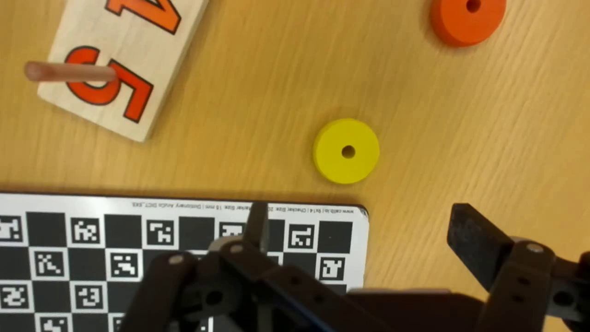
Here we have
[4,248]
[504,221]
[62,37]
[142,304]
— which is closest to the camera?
[142,304]

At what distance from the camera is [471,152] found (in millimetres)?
206

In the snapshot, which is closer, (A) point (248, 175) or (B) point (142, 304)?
(B) point (142, 304)

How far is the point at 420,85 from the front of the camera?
0.192 meters

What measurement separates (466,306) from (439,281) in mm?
152

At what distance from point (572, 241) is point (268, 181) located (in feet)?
0.696

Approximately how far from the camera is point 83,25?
158mm

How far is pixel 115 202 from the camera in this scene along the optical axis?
0.185m

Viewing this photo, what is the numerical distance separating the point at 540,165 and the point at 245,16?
0.200 m

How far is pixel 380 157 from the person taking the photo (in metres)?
0.201

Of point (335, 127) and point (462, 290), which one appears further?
point (462, 290)

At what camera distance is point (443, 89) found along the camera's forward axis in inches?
7.64

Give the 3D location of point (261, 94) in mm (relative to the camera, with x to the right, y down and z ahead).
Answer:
(-19, -40, 185)

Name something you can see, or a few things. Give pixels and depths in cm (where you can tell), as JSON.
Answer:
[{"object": "yellow ring", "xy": [333, 154]}, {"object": "checkered mat", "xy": [92, 257], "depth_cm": 18.9}, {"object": "number board", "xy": [122, 46], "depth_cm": 16.1}]

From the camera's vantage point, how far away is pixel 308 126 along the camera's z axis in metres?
0.192

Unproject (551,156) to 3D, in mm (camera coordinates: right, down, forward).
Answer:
(160, -7, 212)

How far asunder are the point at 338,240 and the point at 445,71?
11.5cm

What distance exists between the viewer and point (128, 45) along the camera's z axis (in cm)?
16.1
